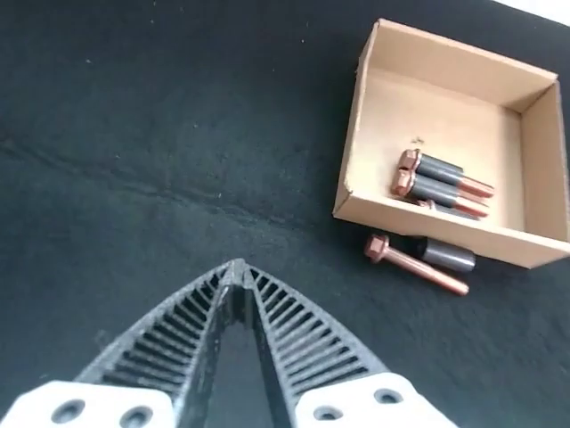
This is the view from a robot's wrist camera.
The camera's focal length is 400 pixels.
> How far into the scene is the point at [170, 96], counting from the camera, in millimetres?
Somewhere near 293 mm.
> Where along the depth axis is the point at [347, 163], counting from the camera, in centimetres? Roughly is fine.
The point at [347, 163] sits about 26 cm away.
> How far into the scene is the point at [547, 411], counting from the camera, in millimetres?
Looks like 233 mm.
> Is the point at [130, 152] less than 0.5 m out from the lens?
Yes.
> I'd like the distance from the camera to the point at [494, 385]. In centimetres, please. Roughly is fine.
Roughly 24 cm.
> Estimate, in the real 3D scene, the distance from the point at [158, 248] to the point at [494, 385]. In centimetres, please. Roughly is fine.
They're about 21 cm apart.
